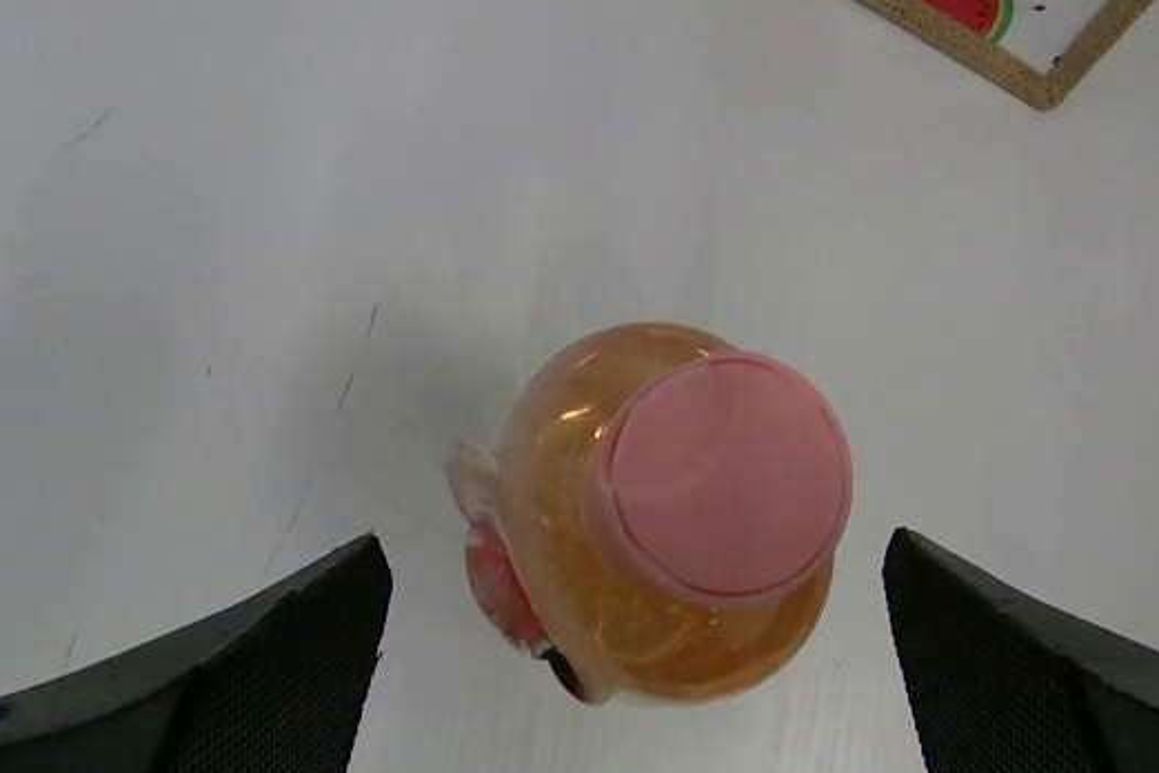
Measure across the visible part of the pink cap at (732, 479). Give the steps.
Real size ≈ 2.6 cm
Endpoints: (679, 372), (785, 585)
Size in the image = √((785 - 679)² + (585 - 372)²) = 238 px
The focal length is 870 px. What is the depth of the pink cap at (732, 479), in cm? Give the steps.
Distance from the camera = focal length × real size / size in the image = 870 × 2.6 / 238 = 9.5 cm
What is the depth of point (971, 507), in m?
0.312
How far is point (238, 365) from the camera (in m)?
0.281
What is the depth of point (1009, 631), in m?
0.099
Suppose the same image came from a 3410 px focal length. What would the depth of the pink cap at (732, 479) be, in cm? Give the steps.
Distance from the camera = focal length × real size / size in the image = 3410 × 2.6 / 238 = 37.3 cm
